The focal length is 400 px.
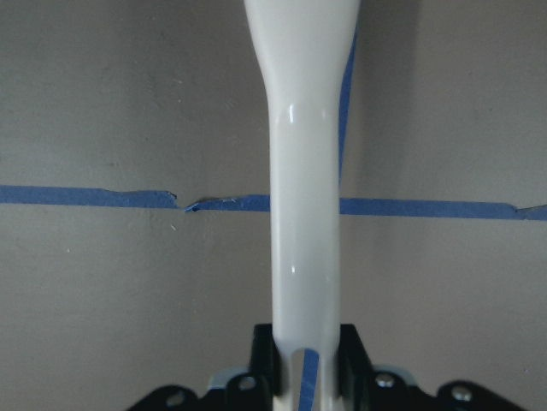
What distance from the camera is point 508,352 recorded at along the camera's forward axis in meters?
0.261

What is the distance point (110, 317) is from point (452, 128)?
0.730 feet

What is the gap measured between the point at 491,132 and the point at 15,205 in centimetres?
25.5

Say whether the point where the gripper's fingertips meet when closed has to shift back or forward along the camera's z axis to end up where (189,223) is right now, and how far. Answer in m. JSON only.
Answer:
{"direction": "forward", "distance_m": 0.059}

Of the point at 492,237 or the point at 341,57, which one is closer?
the point at 341,57

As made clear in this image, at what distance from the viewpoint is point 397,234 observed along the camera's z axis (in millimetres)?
226

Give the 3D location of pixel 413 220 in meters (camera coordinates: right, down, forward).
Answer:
(0.076, 0.010, 0.224)

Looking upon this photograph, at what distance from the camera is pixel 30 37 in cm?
18.2

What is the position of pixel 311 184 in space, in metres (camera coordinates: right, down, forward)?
(0.011, -0.006, 0.128)

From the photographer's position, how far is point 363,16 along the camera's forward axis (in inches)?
7.27

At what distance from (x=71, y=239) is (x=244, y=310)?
0.351 feet

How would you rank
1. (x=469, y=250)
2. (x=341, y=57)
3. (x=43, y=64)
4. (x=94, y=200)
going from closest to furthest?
(x=341, y=57), (x=43, y=64), (x=94, y=200), (x=469, y=250)

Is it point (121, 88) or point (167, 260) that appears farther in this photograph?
point (167, 260)

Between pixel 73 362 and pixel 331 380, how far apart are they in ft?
0.628

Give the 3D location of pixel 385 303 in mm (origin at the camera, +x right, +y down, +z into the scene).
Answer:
(65, 62, 243)

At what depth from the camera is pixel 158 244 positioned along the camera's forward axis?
8.76 inches

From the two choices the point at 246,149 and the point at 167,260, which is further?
the point at 167,260

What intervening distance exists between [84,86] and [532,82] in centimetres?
22.3

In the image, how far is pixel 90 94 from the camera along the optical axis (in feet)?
0.632

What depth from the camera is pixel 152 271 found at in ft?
0.750

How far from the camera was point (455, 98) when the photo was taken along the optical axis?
0.200 m

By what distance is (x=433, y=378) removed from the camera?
10.46 inches

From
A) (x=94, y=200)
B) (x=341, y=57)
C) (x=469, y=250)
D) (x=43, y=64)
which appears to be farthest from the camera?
(x=469, y=250)

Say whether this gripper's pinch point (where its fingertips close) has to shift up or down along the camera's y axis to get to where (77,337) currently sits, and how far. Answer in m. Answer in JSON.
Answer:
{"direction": "down", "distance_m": 0.023}

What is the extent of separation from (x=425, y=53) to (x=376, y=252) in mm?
109

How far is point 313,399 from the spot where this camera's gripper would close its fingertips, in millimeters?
112

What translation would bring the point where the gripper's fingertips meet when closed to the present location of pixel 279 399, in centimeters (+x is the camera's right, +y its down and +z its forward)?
(-1.1, 0.5, -2.9)
